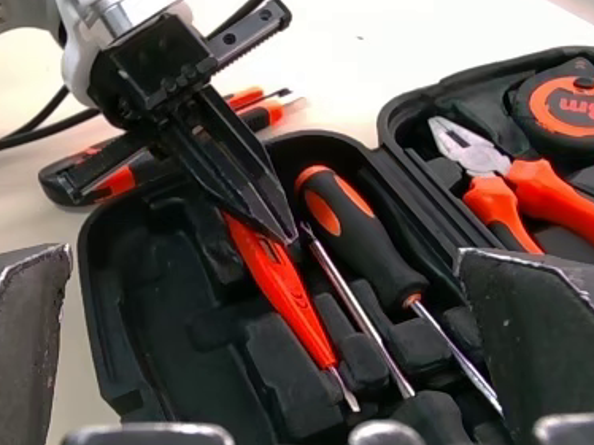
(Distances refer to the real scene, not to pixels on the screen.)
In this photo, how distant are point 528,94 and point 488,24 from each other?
0.121 m

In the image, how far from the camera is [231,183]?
0.261 m

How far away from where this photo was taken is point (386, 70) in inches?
15.59

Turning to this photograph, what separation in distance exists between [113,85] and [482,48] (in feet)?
0.821

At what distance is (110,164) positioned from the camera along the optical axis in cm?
32.4

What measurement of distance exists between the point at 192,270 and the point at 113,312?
46 mm

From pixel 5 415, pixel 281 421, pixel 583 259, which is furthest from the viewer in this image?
pixel 583 259

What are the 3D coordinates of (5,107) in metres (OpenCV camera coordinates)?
(-0.190, -0.076, 0.398)

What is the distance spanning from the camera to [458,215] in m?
0.270

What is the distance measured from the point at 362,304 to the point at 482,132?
11.8 centimetres

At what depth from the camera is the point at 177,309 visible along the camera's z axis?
0.266 meters

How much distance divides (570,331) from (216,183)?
0.198m

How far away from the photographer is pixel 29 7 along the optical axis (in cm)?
28.2

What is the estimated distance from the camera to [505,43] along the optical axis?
0.409 meters

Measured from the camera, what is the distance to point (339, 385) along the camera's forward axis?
0.735ft

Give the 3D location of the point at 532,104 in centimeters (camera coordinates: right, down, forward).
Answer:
(11.2, -5.6, 31.9)

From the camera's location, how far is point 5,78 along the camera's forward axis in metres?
0.423

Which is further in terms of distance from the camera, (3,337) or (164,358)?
(164,358)

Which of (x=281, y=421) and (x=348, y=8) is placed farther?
(x=348, y=8)

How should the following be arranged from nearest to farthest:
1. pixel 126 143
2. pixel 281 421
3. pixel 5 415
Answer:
pixel 5 415 < pixel 281 421 < pixel 126 143

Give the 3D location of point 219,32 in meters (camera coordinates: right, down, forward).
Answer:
(-0.034, -0.084, 0.279)

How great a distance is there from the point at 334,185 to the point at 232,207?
1.97 inches

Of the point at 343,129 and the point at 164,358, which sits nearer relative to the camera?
the point at 164,358
